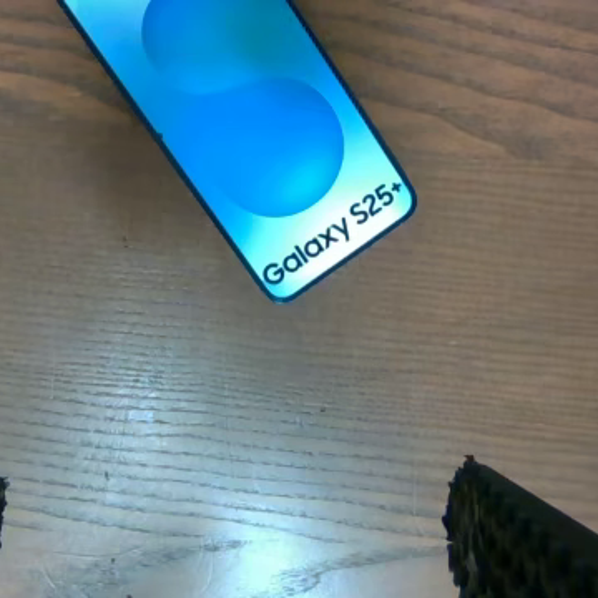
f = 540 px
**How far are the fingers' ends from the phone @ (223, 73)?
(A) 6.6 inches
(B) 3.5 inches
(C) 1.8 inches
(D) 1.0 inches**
A

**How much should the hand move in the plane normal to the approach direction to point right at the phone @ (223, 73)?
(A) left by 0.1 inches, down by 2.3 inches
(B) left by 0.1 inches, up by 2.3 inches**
B

